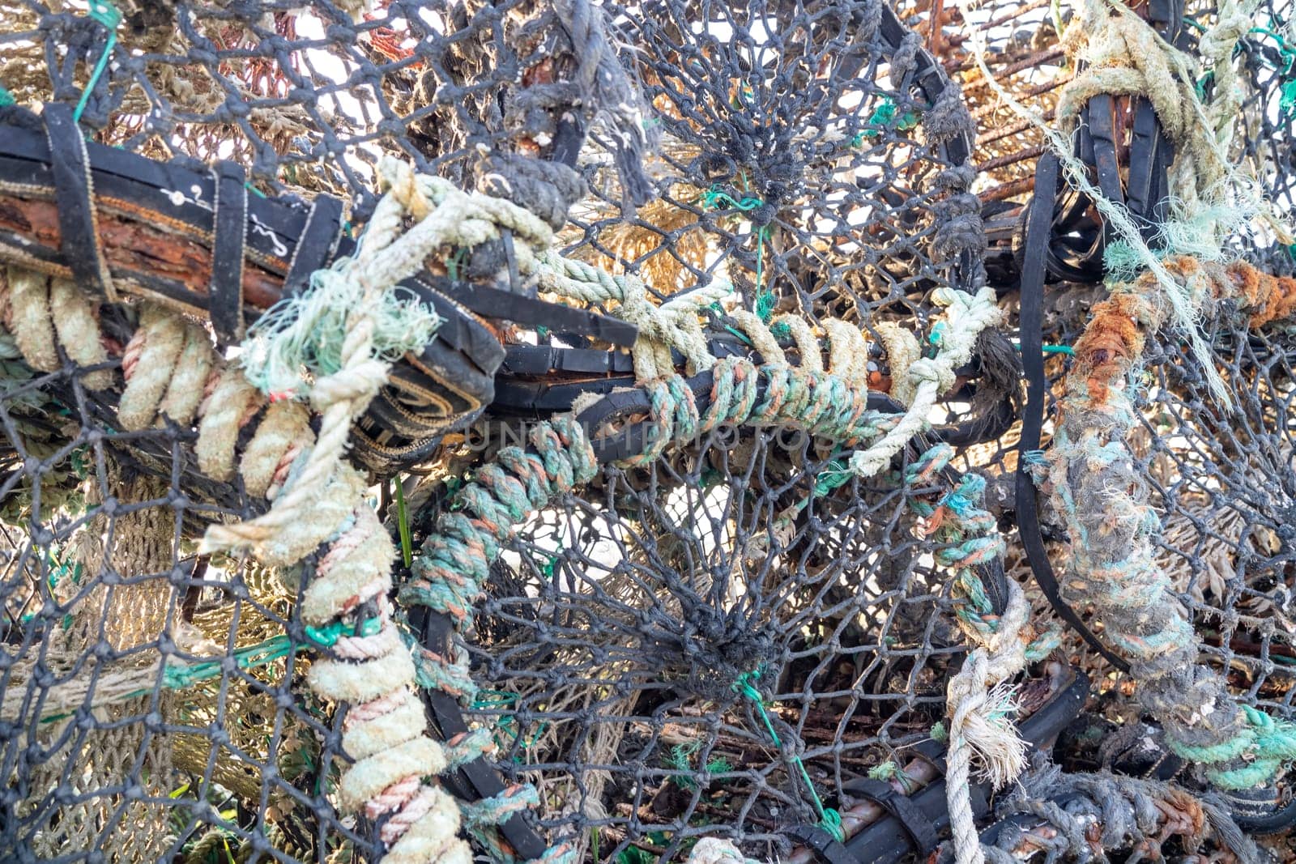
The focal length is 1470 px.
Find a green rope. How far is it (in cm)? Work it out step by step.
Position in the image: (820, 809)
Opposite edges: (740, 676), (842, 841)
Size in pixels = sqrt((842 - 740)^2 + (841 - 676)^2) = 194 px
True size ≈ 11.5 cm
Distance from the camera = focal length * true size / size in pixels = 1470 * 11.5 / 194 = 87.1 cm
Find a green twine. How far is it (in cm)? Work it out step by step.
Position in the image: (248, 657)
Opposite edges: (43, 719), (377, 621)
Size in pixels = sqrt((377 - 43)^2 + (719 - 621)^2) = 348 px
True size ≈ 17.3 cm
Distance from the camera = focal length * true size / size in pixels = 1470 * 17.3 / 348 = 73.1 cm
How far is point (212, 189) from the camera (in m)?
0.63
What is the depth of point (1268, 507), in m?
1.00
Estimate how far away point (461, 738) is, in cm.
73.2
